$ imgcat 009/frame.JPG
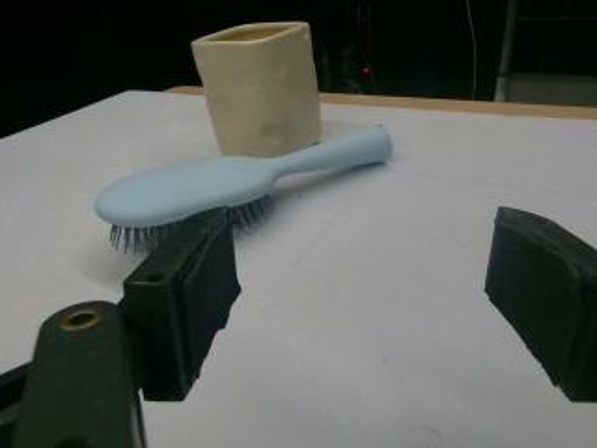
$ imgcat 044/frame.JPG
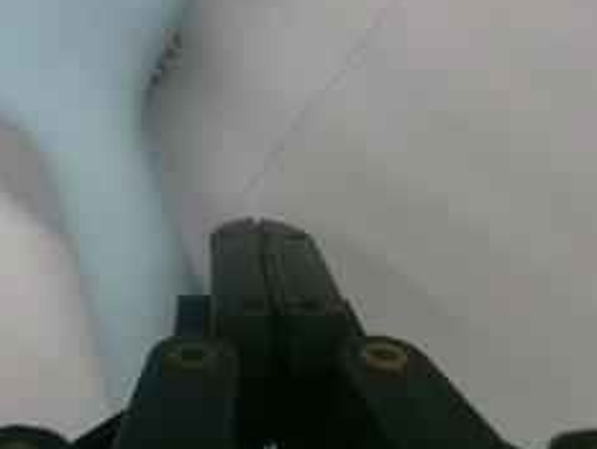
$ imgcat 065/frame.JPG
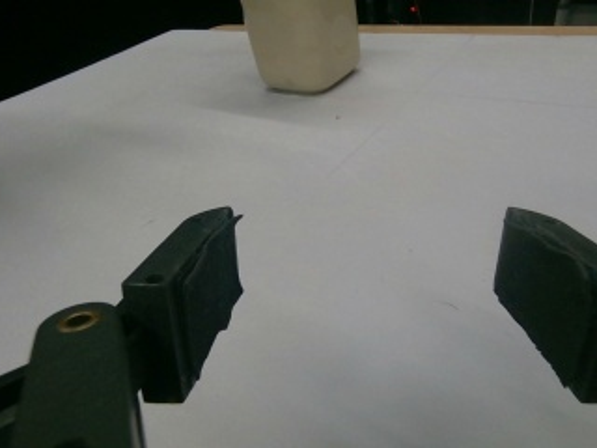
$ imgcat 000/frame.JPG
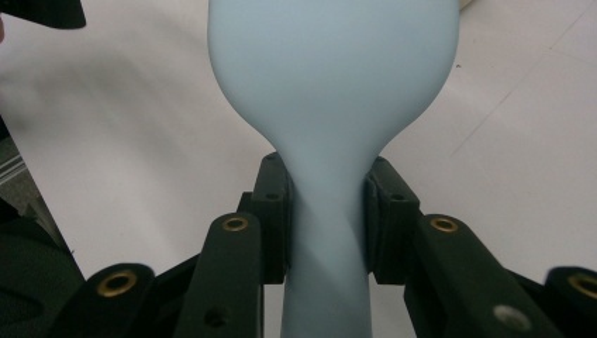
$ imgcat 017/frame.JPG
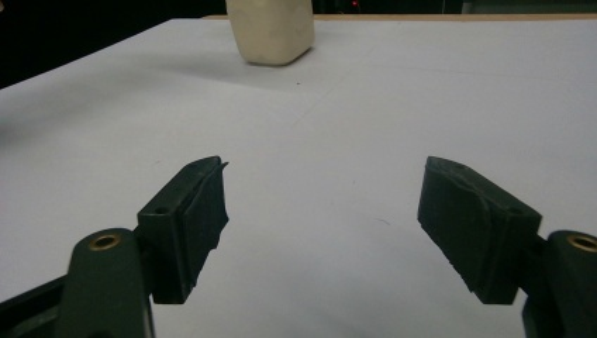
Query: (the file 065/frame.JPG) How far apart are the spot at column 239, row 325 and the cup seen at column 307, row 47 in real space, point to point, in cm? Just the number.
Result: 24.6
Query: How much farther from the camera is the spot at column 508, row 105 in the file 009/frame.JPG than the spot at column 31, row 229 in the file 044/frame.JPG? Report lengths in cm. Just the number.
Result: 34.4
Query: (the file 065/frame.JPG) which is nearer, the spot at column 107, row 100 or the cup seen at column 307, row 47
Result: cup seen at column 307, row 47
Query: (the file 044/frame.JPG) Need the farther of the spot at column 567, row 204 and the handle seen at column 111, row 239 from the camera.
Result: spot at column 567, row 204
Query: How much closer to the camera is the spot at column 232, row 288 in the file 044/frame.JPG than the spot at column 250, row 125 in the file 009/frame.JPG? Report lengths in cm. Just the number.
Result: 25.1
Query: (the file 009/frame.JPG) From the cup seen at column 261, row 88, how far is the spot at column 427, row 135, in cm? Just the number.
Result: 16.6
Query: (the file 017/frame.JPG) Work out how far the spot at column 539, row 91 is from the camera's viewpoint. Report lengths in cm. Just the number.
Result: 24.0
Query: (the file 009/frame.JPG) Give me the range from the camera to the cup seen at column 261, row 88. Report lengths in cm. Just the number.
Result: 31.6
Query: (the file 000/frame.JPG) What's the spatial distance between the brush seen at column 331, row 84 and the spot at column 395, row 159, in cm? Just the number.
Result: 13.7
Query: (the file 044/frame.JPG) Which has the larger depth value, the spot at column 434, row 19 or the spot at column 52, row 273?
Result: spot at column 434, row 19
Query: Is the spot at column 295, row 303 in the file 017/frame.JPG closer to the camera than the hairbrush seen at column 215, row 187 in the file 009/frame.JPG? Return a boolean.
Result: true
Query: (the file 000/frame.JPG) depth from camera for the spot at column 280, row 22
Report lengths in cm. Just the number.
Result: 6.8
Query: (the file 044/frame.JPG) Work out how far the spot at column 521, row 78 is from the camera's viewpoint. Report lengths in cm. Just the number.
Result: 14.6
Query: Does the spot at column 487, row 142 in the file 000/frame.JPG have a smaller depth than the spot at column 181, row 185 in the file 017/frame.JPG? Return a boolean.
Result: false
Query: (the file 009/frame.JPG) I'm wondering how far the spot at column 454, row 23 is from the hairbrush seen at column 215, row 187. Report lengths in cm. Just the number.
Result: 159.2
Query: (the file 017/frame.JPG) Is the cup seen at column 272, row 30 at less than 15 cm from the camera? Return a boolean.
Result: false
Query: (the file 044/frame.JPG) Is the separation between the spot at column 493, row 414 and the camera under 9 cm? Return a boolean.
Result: false
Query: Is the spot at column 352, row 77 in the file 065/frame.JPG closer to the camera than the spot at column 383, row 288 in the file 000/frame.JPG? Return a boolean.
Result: false
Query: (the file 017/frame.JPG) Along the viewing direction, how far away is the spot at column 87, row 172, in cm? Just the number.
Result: 25.8
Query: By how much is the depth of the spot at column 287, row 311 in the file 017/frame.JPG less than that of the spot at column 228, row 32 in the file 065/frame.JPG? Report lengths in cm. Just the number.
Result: 47.4
